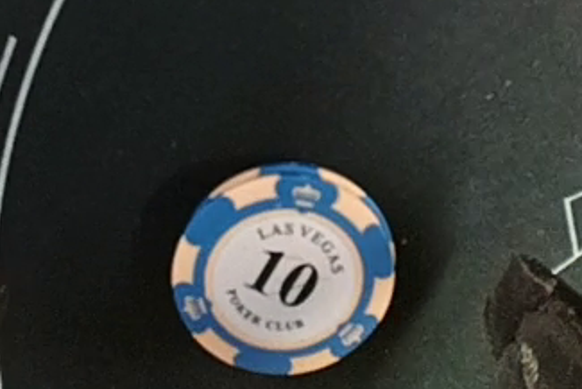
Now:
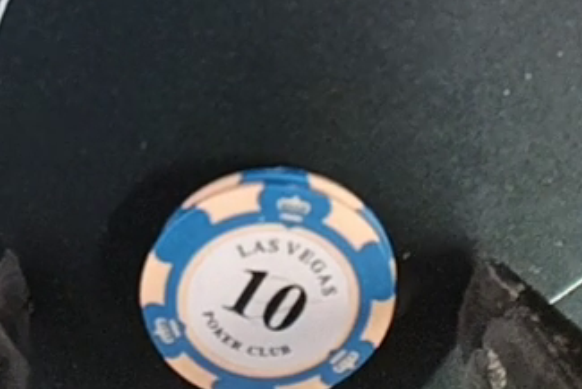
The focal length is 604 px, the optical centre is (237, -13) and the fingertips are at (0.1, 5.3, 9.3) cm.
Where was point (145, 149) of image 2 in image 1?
[176, 147]
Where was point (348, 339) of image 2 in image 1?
[354, 314]
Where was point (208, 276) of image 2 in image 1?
[232, 257]
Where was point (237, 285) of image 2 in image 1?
[257, 264]
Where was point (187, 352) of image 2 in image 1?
[212, 327]
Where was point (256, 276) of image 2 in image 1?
[274, 257]
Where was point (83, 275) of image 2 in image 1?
[118, 260]
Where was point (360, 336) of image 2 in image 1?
[365, 310]
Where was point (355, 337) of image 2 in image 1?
[360, 312]
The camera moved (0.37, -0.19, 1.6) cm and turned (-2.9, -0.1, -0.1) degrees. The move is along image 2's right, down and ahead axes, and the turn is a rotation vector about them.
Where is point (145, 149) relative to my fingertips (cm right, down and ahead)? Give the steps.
In image 1: (176, 147)
Lens distortion: small
Without the rotation = (176, 147) rotated by (2.9, 0.1, 0.1) degrees = (178, 115)
Shift in y = 115 - 149 = -34 px
Pixels from centre = 115 - (-13) = 128 px
Depth = (focal length × move down - pixels from centre × move ahead) / shift = (604 × (-0.19) - 128 × 1.6) / (-34) = (-114.76 - 204.8) / (-34) = -319.56 / (-34) = 9.4 cm
Right of the camera = (x - centre x) × depth / focal length = (145 - 237) × 9.4 / 604 = -1.4 cm
Down from the camera = (y - centre y) × depth / focal length = (149 - (-13)) × 9.4 / 604 = 2.5 cm
Offset = (right, down, depth) - fingertips = (-1.4, 2.5, 9.4) - (0.1, 5.3, 9.3) = (-1.5, -2.8, 0.1) cm
Between the fingers? no
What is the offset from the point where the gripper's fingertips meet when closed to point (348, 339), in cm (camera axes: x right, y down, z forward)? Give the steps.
In image 1: (354, 314)
Lens distortion: too large to triangulate
Depth by eye ≈ 8.4 cm
Right of the camera ≈ 1.8 cm
Down from the camera ≈ 5.6 cm
Offset = (right, down, depth) - fingertips = (1.8, 5.6, 8.4) - (0.1, 5.3, 9.3) = (1.7, 0.3, -0.9) cm
Between the fingers? yes
